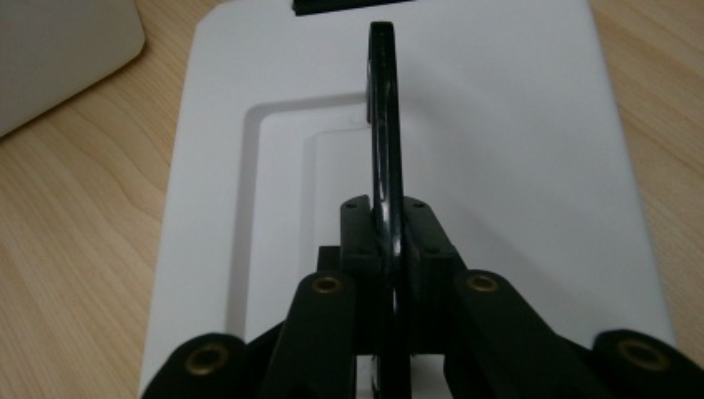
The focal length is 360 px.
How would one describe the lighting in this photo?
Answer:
Rather dim, with soft shadows.
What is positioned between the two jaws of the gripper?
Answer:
A thin, glossy, dark object seen edge-on is between the two jaws of the gripper.
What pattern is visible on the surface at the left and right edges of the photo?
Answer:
The surface shows a light brown wood grain pattern.
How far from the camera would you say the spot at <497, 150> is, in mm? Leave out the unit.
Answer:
140
